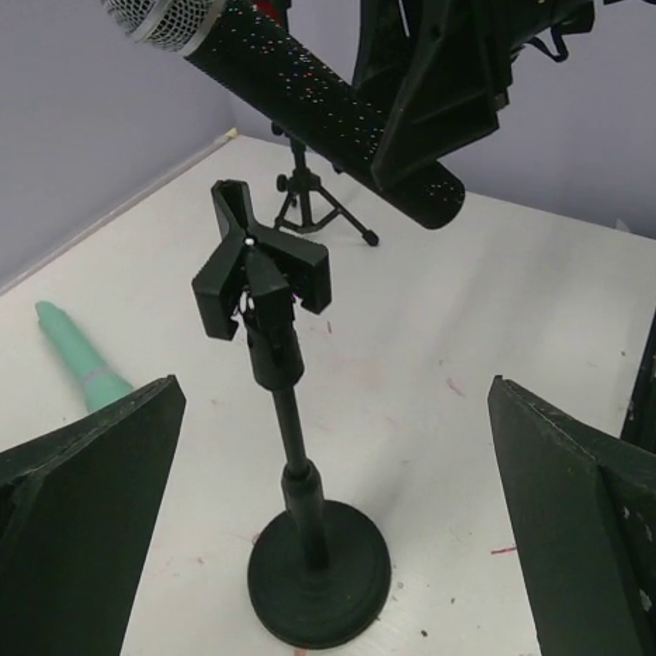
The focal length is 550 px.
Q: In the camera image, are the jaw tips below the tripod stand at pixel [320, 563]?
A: No.
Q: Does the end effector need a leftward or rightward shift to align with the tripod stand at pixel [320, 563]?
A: left
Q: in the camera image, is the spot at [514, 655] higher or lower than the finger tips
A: Lower.
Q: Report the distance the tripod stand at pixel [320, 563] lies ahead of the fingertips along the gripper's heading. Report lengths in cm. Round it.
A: Approximately 4cm.
